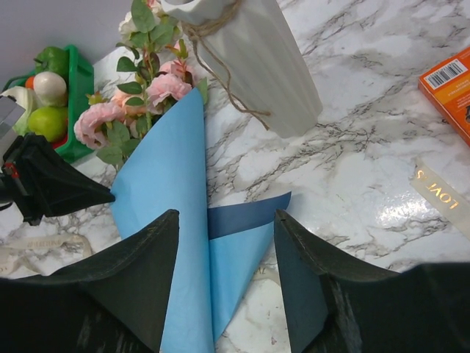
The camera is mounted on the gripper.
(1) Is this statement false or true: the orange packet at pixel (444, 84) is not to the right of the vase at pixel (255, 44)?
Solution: false
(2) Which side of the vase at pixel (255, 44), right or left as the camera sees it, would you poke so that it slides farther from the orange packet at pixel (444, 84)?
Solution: right
